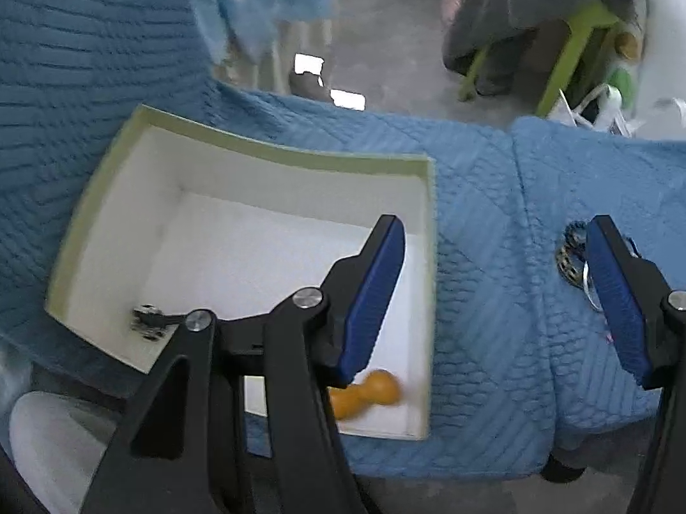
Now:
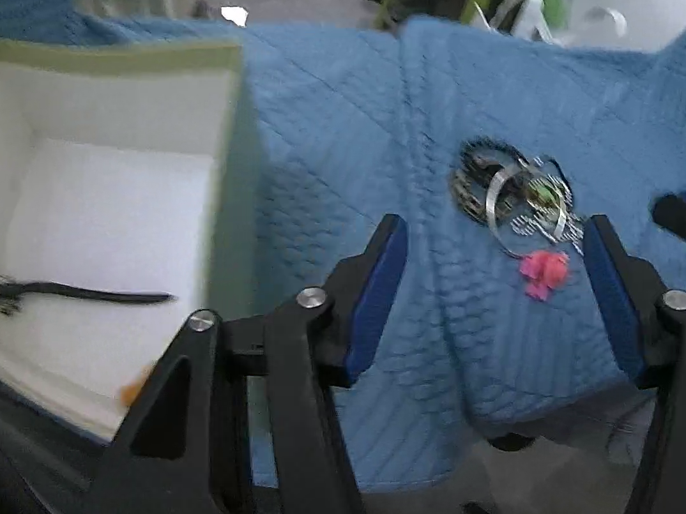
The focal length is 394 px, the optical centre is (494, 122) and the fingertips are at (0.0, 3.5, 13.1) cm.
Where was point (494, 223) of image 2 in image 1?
[586, 286]
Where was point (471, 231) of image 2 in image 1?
[569, 291]
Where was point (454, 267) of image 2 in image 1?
[557, 317]
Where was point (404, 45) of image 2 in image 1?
[515, 141]
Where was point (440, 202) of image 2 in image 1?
[548, 269]
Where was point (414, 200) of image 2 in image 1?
[531, 268]
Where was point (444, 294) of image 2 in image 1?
[551, 336]
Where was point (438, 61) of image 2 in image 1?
[543, 156]
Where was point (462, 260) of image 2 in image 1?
[563, 312]
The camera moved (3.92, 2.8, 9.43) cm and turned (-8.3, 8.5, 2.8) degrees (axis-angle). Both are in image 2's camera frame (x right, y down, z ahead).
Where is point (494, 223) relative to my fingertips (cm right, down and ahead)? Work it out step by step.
Match in image 1: (586, 286)
Lens distortion: too large to triangulate
Depth: about 26.3 cm
Right of the camera: about 0.0 cm
Down from the camera: about 6.9 cm
Offset = (right, down, depth) - fingertips = (0.0, 6.9, 26.3) - (0.0, 3.5, 13.1) = (0.0, 3.4, 13.2) cm
Is that point where the fingertips would close? no
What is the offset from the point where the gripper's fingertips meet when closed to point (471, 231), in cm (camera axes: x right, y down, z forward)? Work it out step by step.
Match in image 1: (569, 291)
Lens distortion: too large to triangulate
Depth: about 26.2 cm
Right of the camera: about -1.6 cm
Down from the camera: about 7.4 cm
Offset = (right, down, depth) - fingertips = (-1.6, 7.4, 26.2) - (0.0, 3.5, 13.1) = (-1.6, 3.9, 13.1) cm
Is that point where the fingertips would close? no
